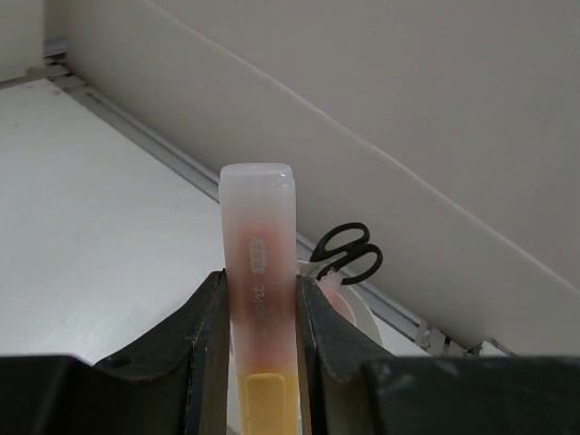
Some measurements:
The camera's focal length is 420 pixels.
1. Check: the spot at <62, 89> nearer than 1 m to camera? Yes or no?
yes
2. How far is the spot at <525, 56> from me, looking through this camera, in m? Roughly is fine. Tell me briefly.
Roughly 0.40 m.
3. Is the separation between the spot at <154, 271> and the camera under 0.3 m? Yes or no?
no
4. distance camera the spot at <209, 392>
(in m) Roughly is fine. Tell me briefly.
It's roughly 0.09 m from the lens.
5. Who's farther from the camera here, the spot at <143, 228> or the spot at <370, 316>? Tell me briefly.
Farther: the spot at <143, 228>
